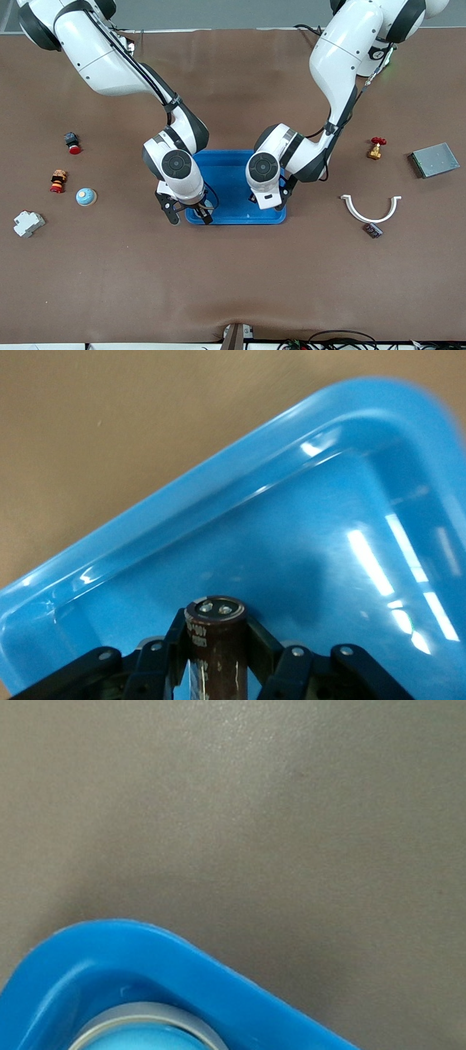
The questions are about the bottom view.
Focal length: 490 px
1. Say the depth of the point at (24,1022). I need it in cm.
Approx. 13.5 centimeters
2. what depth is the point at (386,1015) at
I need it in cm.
Approx. 17.4 centimeters
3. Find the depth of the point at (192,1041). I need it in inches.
Approx. 5.1 inches
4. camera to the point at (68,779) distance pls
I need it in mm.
Approx. 164 millimeters
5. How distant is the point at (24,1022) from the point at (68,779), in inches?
Approx. 3.2 inches
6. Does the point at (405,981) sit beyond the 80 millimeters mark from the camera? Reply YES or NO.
YES
